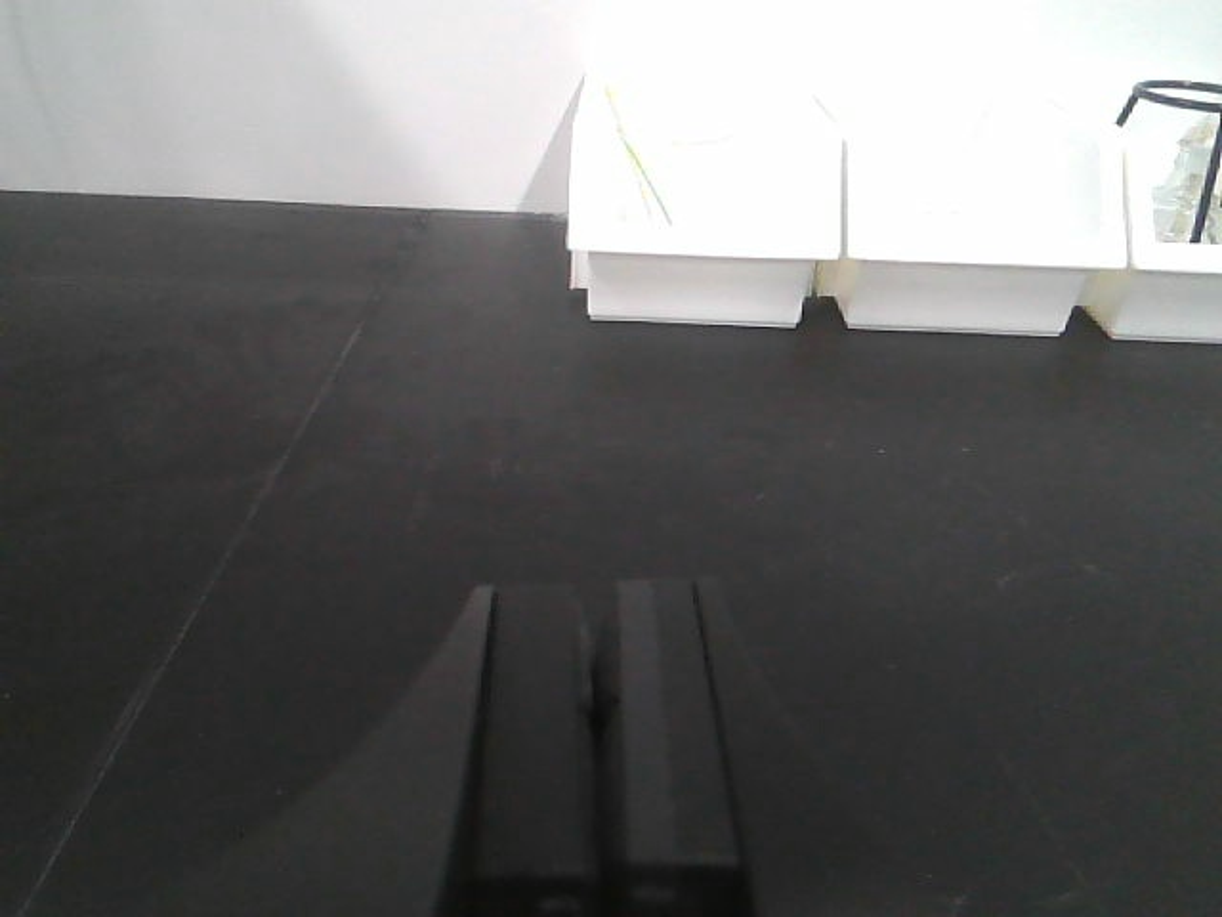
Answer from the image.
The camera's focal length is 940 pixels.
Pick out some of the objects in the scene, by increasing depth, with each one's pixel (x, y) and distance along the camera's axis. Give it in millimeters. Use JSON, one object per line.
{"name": "white plastic bin", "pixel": [1167, 291], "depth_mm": 541}
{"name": "white plastic bin", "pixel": [990, 216], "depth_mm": 662}
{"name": "black wire frame", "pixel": [1159, 92], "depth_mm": 666}

